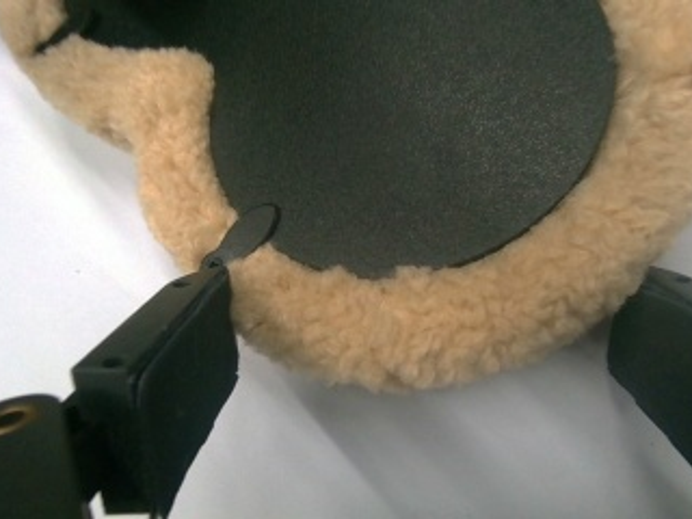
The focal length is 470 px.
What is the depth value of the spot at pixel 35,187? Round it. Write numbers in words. Sixteen centimetres
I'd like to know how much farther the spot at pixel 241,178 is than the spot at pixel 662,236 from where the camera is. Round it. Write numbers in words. Three centimetres
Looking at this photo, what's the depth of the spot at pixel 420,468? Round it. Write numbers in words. Eleven centimetres
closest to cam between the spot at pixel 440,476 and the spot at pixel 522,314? The spot at pixel 522,314
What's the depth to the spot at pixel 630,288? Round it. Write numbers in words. Eight centimetres
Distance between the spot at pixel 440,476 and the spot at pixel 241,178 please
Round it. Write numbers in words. Eight centimetres
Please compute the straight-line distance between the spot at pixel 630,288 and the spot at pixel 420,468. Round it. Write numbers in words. Six centimetres
